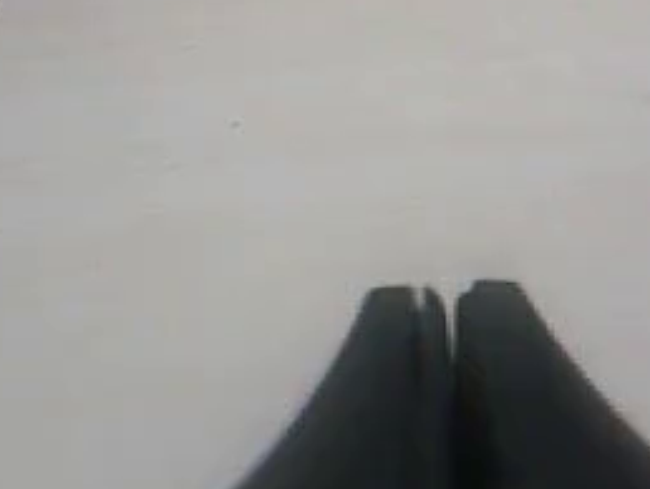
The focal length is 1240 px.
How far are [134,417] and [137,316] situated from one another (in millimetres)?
42

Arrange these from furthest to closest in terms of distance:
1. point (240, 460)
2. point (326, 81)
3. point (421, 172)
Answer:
point (326, 81) → point (421, 172) → point (240, 460)

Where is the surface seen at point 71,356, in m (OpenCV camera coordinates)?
(-0.077, 0.034, 0.399)

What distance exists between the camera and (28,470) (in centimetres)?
36.8

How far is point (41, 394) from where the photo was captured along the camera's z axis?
390mm

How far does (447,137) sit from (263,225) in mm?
76

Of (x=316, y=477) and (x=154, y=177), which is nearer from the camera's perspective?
(x=316, y=477)

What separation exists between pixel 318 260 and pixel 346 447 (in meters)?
0.327

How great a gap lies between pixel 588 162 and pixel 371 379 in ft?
1.141

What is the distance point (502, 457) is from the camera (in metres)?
0.085

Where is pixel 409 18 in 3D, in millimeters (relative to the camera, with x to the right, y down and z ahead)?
(35, -95, 518)

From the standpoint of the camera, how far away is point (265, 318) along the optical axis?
39.8 centimetres

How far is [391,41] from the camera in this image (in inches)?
19.94

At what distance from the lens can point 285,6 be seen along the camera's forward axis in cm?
53.9

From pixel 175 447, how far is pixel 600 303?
0.434 ft

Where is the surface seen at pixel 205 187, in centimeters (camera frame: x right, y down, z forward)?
(-4.3, -2.1, 45.3)

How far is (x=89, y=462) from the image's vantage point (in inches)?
14.45

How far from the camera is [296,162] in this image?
1.498 ft

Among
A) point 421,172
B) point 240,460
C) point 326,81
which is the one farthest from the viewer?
point 326,81

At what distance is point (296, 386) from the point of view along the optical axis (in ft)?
1.228

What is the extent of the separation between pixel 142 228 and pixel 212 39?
4.71 inches

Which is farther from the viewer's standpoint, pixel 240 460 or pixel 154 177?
pixel 154 177
